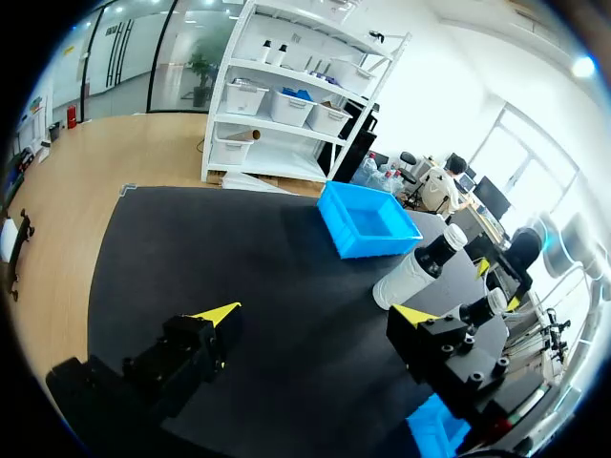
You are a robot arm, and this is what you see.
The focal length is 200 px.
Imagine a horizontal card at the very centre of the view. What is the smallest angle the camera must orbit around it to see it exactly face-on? 48°
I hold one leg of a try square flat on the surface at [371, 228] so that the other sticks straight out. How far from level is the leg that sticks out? 89°
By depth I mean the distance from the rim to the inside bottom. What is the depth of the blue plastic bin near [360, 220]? 6.7 centimetres
